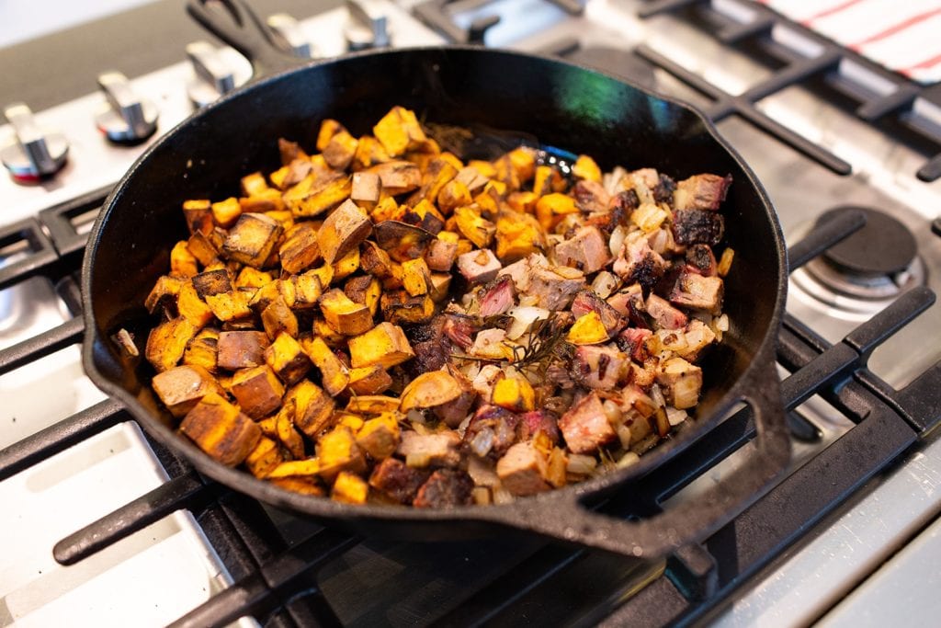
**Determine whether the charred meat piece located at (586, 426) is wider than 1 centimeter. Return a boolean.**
True

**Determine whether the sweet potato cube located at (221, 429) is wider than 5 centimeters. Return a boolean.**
False

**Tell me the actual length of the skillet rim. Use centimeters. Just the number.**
27.6

